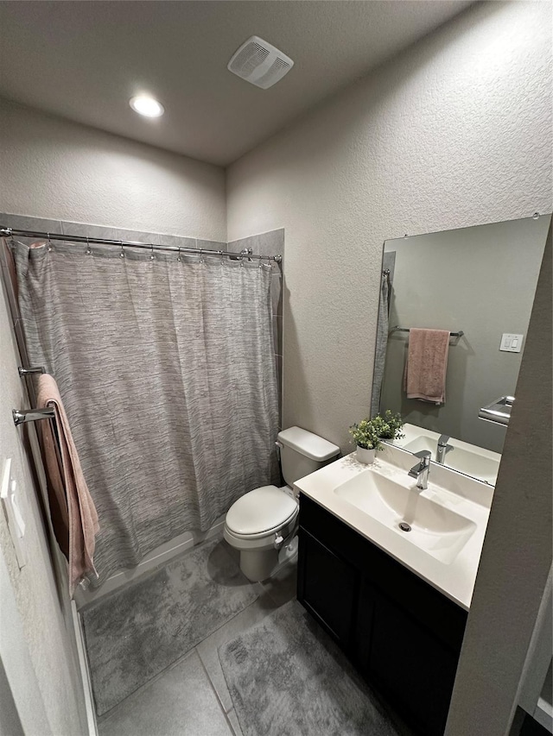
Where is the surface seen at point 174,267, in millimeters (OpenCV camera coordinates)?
(-550, -539, 1574)

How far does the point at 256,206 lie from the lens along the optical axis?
6.47ft

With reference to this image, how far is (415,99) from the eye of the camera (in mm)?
1175

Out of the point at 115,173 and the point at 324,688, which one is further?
the point at 115,173

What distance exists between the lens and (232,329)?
1.84 metres

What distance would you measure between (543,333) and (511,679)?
61cm

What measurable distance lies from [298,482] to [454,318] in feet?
3.19

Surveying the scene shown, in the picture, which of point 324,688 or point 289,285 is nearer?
point 324,688

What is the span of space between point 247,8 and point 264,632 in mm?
2593

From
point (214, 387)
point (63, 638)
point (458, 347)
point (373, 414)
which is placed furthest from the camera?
point (214, 387)

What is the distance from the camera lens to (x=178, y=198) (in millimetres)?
2000

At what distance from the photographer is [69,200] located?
1.65m

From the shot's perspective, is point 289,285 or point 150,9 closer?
point 150,9

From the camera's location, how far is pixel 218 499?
6.52 feet

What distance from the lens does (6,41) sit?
112 centimetres

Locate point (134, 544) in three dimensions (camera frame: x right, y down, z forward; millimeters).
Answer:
(-805, 999, 1659)

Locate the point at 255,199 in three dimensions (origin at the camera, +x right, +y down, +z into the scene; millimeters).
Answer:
(-142, -1132, 1967)

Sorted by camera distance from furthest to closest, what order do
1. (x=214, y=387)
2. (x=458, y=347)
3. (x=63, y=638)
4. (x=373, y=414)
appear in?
(x=214, y=387) > (x=373, y=414) > (x=458, y=347) > (x=63, y=638)

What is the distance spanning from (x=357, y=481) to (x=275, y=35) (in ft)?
6.12

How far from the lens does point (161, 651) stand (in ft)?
4.51

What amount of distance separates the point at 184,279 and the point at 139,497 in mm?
1252

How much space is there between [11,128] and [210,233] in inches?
44.1

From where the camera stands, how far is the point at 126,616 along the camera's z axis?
1.53m
